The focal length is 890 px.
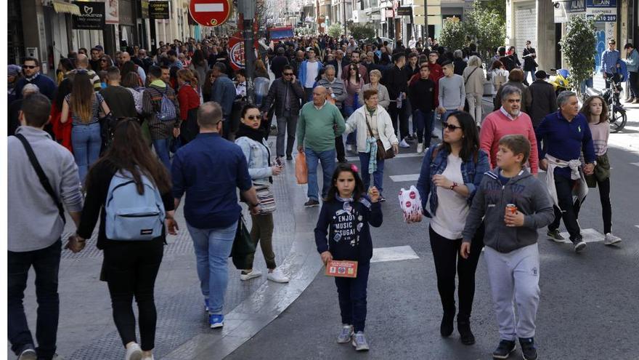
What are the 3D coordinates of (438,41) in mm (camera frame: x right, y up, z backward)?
(4873, 5658, -36281)

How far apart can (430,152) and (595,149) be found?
3.35 m

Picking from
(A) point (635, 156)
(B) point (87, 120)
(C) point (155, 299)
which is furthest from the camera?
(A) point (635, 156)

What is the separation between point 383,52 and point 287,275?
57.5 ft

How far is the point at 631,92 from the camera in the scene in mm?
23109

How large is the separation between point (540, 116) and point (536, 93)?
321 millimetres

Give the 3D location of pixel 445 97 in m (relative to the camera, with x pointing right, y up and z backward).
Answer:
(2.14, 1.40, -15.13)

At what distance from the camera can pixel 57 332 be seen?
21.1 ft

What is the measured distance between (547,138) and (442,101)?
6228mm

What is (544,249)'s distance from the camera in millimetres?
9188

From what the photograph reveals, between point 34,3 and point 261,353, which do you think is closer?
point 261,353

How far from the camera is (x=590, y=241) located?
9.38 meters

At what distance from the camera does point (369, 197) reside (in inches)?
243

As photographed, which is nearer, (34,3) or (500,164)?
(500,164)

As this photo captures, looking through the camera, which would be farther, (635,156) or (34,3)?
(34,3)

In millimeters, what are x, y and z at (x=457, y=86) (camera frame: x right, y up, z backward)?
(2341, 1573, -15047)

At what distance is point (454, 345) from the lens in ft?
21.1

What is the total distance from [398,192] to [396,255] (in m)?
3.57

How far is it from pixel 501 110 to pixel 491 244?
292cm

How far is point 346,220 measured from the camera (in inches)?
244

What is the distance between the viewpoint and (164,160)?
13.1 m

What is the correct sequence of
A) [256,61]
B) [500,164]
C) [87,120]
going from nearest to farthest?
[500,164] < [87,120] < [256,61]

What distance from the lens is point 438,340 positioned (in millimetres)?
6555
